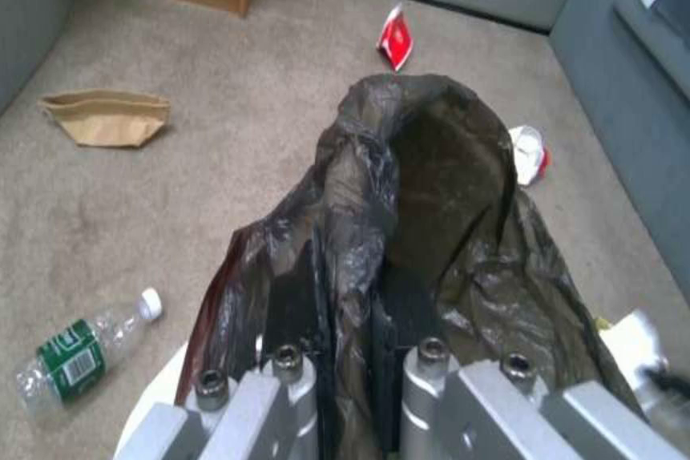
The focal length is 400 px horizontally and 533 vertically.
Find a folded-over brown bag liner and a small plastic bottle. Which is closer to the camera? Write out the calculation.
Folded-over brown bag liner: pixel (98, 117), depth ~ 72.9 cm
Small plastic bottle: pixel (71, 361), depth ~ 46.1 cm
Depths: 46.1 < 72.9
Closer: small plastic bottle
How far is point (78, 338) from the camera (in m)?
0.474
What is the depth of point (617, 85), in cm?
97.9
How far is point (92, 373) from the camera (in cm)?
48.0
